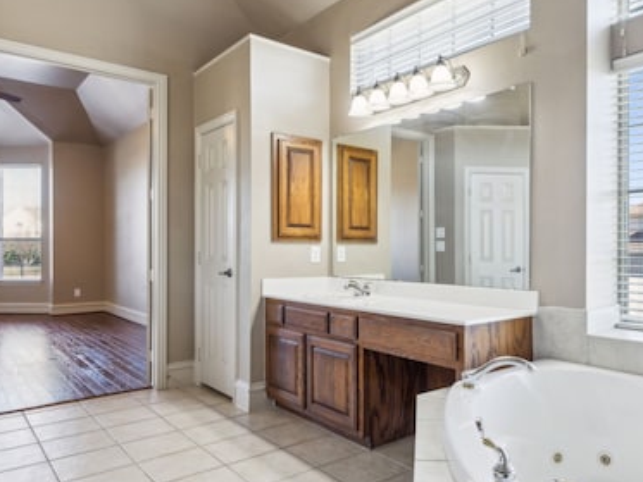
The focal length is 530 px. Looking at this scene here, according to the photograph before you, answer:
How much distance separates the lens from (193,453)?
291cm

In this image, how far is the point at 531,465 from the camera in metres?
1.93

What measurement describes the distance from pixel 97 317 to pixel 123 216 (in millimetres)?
1611

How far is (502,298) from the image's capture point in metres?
2.68

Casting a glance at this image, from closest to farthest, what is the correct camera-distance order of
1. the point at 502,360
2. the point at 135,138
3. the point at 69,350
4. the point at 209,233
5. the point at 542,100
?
the point at 502,360, the point at 542,100, the point at 209,233, the point at 69,350, the point at 135,138

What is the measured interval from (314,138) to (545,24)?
1.83 metres

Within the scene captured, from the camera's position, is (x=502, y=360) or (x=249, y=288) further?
(x=249, y=288)

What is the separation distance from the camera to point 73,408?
12.5 ft

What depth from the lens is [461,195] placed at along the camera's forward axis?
2.96 meters

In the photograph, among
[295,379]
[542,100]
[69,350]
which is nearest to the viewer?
[542,100]

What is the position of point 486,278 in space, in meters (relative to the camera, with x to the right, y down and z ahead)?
(0.91, 0.20, 2.78)

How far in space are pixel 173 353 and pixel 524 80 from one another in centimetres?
332

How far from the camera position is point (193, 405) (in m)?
3.83

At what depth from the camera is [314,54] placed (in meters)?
4.01

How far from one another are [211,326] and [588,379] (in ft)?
9.45

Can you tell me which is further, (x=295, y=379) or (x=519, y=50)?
(x=295, y=379)

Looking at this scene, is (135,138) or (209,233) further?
(135,138)

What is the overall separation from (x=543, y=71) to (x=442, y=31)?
2.88 feet

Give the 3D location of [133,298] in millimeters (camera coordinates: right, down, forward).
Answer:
(-2699, 855, 7972)

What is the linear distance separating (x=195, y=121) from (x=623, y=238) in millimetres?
3356

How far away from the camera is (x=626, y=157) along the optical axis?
2458 mm

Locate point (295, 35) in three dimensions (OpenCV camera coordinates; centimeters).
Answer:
(-19, -167, 439)

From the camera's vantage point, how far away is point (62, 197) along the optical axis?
29.3 feet
